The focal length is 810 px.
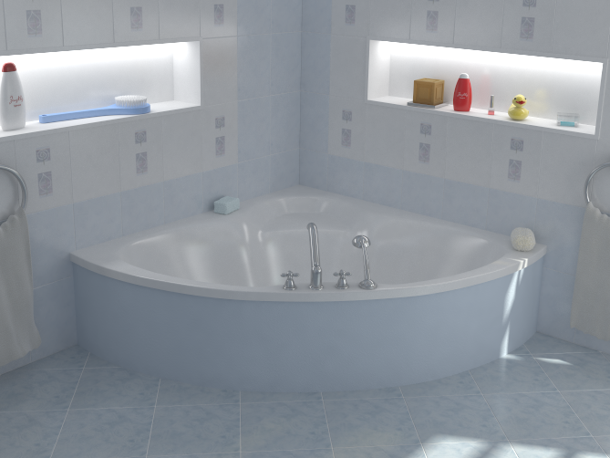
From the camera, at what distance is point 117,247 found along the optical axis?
3683 mm

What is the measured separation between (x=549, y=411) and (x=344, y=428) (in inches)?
33.1

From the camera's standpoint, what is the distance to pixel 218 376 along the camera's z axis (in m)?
3.38

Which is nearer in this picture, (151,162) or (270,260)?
(151,162)

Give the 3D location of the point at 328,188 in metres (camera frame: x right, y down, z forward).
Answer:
(0.14, -0.23, 4.60)

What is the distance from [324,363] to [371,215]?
1.12 meters

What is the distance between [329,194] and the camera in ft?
14.9

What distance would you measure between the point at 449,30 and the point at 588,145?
0.88 meters

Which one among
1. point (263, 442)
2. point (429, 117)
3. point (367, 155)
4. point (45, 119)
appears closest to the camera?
point (263, 442)

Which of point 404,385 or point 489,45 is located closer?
point 404,385

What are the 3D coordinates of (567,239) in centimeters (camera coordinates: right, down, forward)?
(122, 5, 372)

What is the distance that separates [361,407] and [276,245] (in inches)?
46.4

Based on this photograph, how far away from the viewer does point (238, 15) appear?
406cm

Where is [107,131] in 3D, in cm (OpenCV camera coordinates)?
(-88, -43, 362)

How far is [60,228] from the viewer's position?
3.55 meters

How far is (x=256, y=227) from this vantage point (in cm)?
420

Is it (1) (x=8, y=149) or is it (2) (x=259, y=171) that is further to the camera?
(2) (x=259, y=171)

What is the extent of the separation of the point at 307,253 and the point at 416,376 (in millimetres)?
1040

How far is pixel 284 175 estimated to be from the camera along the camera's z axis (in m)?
4.62

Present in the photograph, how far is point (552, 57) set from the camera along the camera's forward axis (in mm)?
3549

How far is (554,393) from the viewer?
339cm

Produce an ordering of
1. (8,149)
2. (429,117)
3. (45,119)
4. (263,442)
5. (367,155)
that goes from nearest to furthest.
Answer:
(263,442) → (8,149) → (45,119) → (429,117) → (367,155)

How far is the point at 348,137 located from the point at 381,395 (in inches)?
62.5
